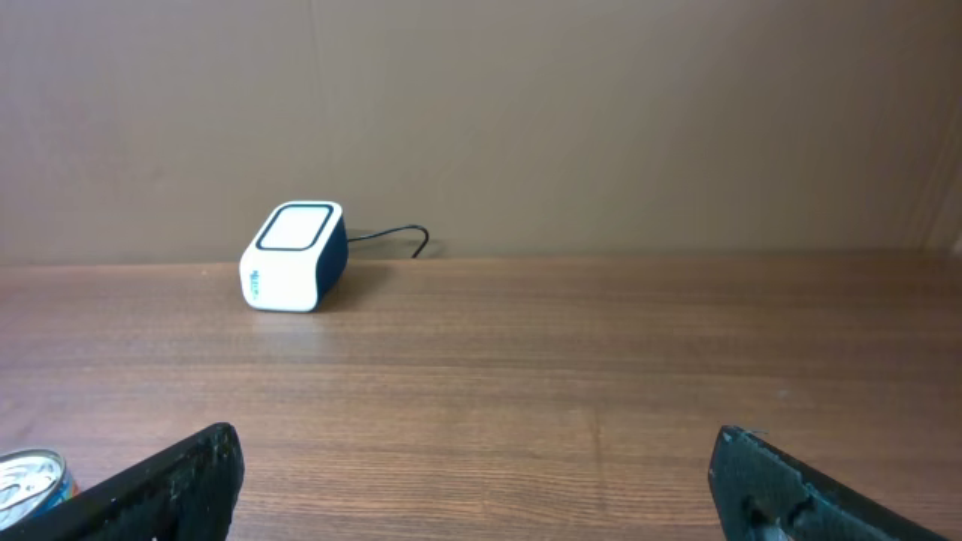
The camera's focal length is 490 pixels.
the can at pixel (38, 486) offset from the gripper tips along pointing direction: 5.3 inches.
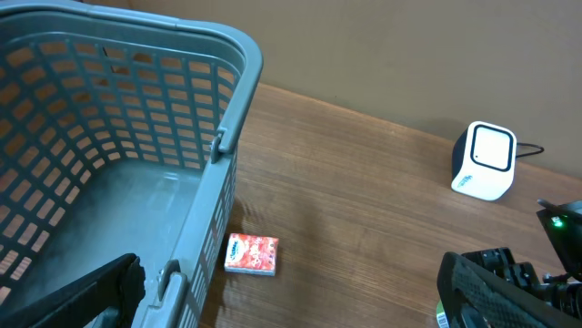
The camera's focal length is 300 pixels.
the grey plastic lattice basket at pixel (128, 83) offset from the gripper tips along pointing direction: 12.9 inches.
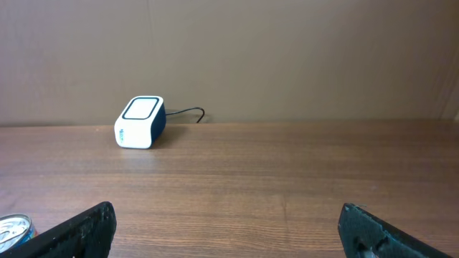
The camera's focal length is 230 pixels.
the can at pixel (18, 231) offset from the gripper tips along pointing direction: 5.3 inches.
